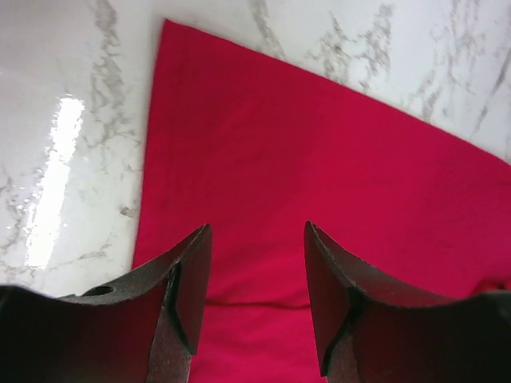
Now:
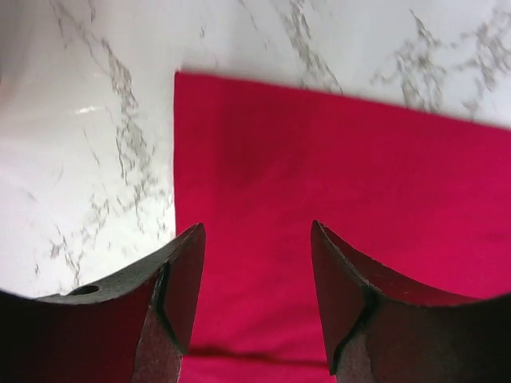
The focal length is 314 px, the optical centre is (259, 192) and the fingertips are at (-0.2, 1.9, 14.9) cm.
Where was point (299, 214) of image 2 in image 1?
[251, 161]
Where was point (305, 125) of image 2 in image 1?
[260, 83]
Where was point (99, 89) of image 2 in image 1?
[81, 24]
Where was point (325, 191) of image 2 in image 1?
[271, 142]
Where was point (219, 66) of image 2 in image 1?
[199, 23]
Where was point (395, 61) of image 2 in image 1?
[320, 45]
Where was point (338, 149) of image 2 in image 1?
[282, 106]
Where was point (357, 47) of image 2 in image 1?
[297, 30]
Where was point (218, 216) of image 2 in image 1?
[185, 159]
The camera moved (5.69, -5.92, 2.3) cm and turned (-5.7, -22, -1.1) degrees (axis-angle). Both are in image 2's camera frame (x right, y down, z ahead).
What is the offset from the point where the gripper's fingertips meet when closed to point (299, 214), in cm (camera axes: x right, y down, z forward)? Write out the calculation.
Same point in image 1: (251, 161)
Lens distortion: small
Corrected for the turn = (251, 161) rotated by (5.7, 22, 1.1) degrees = (379, 126)
Disparity in y = 126 - 214 = -88 px
Pixels from centre = 126 - 192 = -66 px
Depth = (focal length * move down - pixels from centre * move ahead) / disparity = (314 * (-5.92) - (-66) * 2.3) / (-88) = (-1858.88 - (-151.8)) / (-88) = -1707.08 / (-88) = 19.4 cm
Right of the camera = (x - centre x) * depth / focal length = (299 - 259) * 19.4 / 314 = 2.5 cm
Down from the camera = (y - centre y) * depth / focal length = (214 - 192) * 19.4 / 314 = 1.4 cm
Offset = (right, down, depth) - fingertips = (2.5, 1.4, 19.4) - (-0.2, 1.9, 14.9) = (2.7, -0.5, 4.5) cm
Is that point where the fingertips would close? no
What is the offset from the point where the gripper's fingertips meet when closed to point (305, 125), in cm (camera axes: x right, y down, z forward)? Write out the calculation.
Same point in image 1: (260, 83)
Lens distortion: small
Corrected for the turn = (260, 83) rotated by (5.7, 22, 1.1) degrees = (393, 37)
Disparity in x = 393 - 305 = 88 px
Pixels from centre = 393 - 259 = 134 px
Depth = (focal length * move right - pixels from centre * move ahead) / disparity = (314 * 5.69 - 134 * 2.3) / 88 = (1786.66 - 308.2) / 88 = 1478.46 / 88 = 16.8 cm
Right of the camera = (x - centre x) * depth / focal length = (305 - 259) * 16.8 / 314 = 2.5 cm
Down from the camera = (y - centre y) * depth / focal length = (125 - 192) * 16.8 / 314 = -3.6 cm
Offset = (right, down, depth) - fingertips = (2.5, -3.6, 16.8) - (-0.2, 1.9, 14.9) = (2.7, -5.5, 1.9) cm
Is that point where the fingertips would close? no
